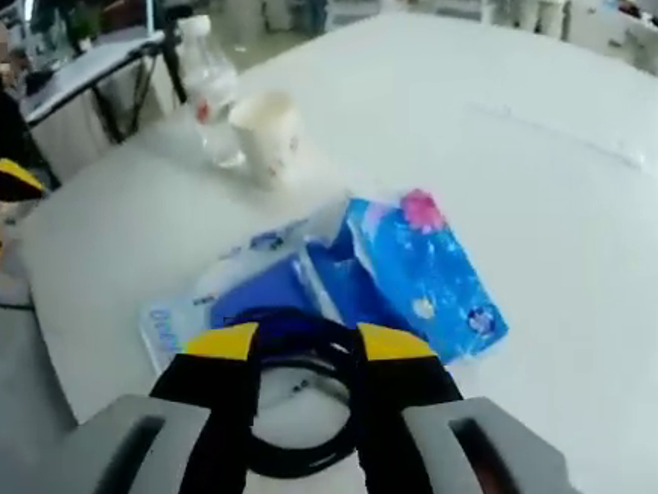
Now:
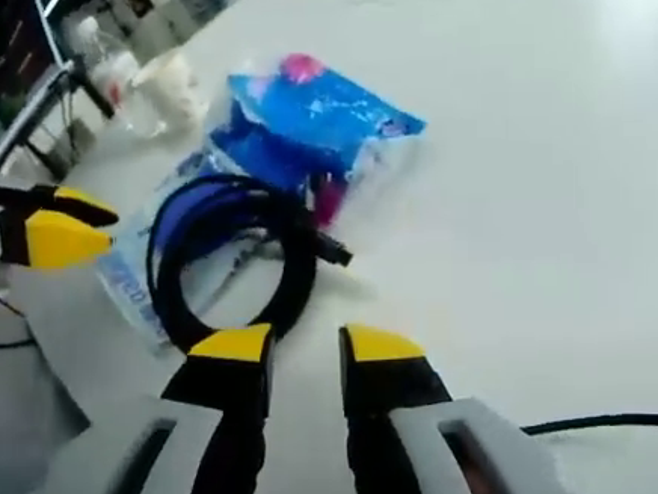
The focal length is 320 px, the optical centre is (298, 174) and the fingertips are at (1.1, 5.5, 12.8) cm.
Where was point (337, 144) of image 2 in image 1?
[428, 326]
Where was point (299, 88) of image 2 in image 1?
[411, 233]
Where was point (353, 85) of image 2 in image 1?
[462, 252]
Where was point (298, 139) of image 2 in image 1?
[398, 309]
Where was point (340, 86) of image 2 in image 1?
[451, 249]
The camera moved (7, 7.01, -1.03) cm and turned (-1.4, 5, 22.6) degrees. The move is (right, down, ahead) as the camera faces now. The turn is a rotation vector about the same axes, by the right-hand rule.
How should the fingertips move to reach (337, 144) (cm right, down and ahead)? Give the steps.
Match in image 1: (428, 326)
Lens distortion: too large to triangulate
Depth by eye: about 16.6 cm
Right of the camera = (x - centre x) * depth / focal length = (337 - 298) * 16.6 / 320 = 2.0 cm
Down from the camera = (y - centre y) * depth / focal length = (144 - 174) * 16.6 / 320 = -1.6 cm
Offset = (right, down, depth) - fingertips = (2.0, -1.6, 16.6) - (1.1, 5.5, 12.8) = (0.9, -7.1, 3.8) cm
If I closed now, would that point be between the fingertips? no
